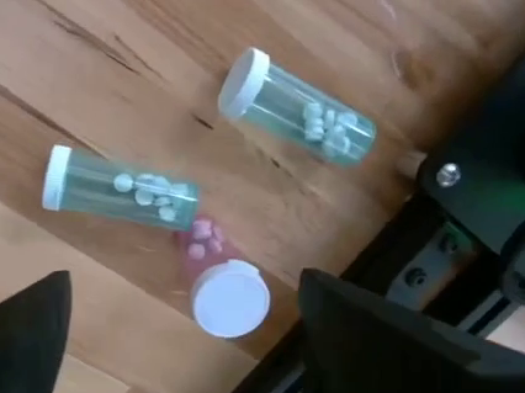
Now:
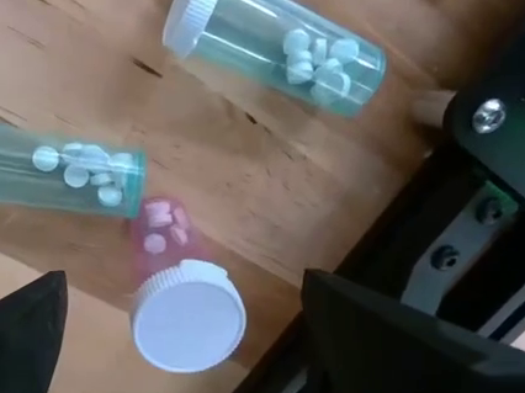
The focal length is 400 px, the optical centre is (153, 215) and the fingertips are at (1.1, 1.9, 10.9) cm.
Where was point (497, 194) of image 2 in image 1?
[454, 231]
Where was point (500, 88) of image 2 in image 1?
[457, 155]
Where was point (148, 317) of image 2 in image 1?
[206, 296]
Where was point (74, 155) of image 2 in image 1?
[145, 182]
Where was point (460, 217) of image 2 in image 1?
[427, 247]
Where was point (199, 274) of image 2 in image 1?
[241, 270]
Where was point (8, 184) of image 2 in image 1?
[94, 199]
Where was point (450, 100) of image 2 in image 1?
[422, 161]
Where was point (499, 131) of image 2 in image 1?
[456, 186]
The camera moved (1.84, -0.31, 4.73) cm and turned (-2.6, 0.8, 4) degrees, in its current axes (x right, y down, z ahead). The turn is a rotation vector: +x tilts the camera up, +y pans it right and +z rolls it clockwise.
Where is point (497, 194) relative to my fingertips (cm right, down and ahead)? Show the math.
Same point in image 1: (454, 231)
Lens distortion: small
Corrected for the turn = (454, 231) rotated by (2.6, -0.8, -4) degrees = (445, 192)
Shift in x = 445 - 497 = -52 px
Pixels from centre = 445 - 153 = 292 px
Depth = (focal length * move right - pixels from centre * move ahead) / shift = (400 * 1.84 - 292 * 4.73) / (-52) = (736 - 1381.16) / (-52) = -645.16 / (-52) = 12.4 cm
Right of the camera = (x - centre x) * depth / focal length = (497 - 153) * 12.4 / 400 = 10.7 cm
Down from the camera = (y - centre y) * depth / focal length = (194 - 215) * 12.4 / 400 = -0.7 cm
From the fingertips = (right, down, depth) - fingertips = (10.7, -0.7, 12.4) - (1.1, 1.9, 10.9) = (9.6, -2.6, 1.5) cm
Between the fingers? no
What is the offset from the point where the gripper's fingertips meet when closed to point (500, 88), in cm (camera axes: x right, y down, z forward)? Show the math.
Same point in image 1: (457, 155)
Lens distortion: small
Corrected for the turn = (457, 155) rotated by (2.6, -0.8, -4) degrees = (445, 116)
Shift in x = 445 - 500 = -55 px
Pixels from centre = 445 - 153 = 292 px
Depth = (focal length * move right - pixels from centre * move ahead) / shift = (400 * 1.84 - 292 * 4.73) / (-55) = (736 - 1381.16) / (-55) = -645.16 / (-55) = 11.7 cm
Right of the camera ≈ 10.3 cm
Down from the camera ≈ -3.8 cm
From the fingertips = (right, down, depth) - fingertips = (10.3, -3.8, 11.7) - (1.1, 1.9, 10.9) = (9.2, -5.7, 0.8) cm
Between the fingers? no
